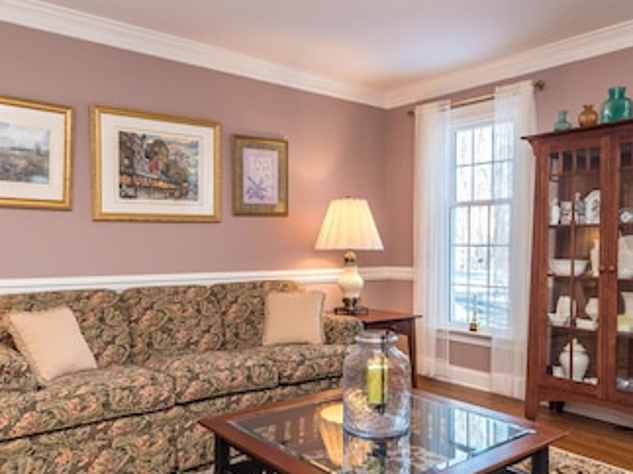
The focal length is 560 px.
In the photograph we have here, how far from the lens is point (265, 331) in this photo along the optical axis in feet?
11.9

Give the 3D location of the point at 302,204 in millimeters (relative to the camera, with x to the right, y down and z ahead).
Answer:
(-99, -257, 4460)

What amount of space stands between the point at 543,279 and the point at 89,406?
2738mm

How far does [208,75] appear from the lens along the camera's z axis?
3955 mm

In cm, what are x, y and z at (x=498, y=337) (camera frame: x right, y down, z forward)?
(137, 75, 407)

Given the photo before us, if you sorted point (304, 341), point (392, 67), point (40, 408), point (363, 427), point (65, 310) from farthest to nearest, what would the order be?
1. point (392, 67)
2. point (304, 341)
3. point (65, 310)
4. point (40, 408)
5. point (363, 427)

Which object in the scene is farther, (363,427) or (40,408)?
(40,408)

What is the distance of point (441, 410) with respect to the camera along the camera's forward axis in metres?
2.29

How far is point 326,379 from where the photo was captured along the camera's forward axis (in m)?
3.28

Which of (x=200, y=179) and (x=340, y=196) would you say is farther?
(x=340, y=196)

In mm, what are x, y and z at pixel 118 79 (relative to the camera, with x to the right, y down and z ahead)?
(-1240, -994, 3583)

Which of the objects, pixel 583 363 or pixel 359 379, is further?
pixel 583 363

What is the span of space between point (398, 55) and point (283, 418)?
2.80 meters

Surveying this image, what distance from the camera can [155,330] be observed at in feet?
10.9

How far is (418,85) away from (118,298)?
2.98 metres

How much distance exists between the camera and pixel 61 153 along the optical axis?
11.0 ft

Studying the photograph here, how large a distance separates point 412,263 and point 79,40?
3011 millimetres

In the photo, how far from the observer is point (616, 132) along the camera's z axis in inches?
125

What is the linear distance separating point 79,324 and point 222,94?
187 cm

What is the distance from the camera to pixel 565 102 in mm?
3809

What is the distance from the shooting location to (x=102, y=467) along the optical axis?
8.28 feet

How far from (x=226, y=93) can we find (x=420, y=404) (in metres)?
2.66

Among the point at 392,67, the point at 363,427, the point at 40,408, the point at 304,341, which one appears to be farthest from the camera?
the point at 392,67
